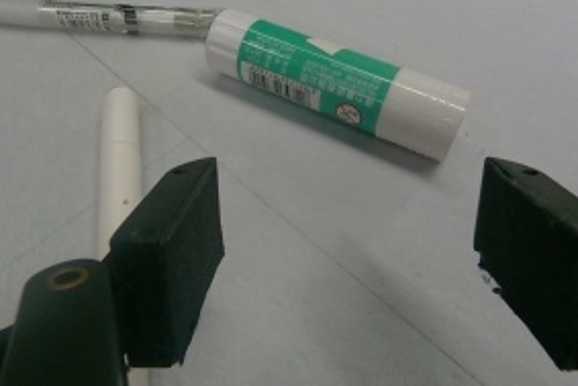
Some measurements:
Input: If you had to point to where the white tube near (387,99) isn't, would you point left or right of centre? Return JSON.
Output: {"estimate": "left"}
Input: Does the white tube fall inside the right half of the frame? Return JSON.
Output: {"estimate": "yes"}
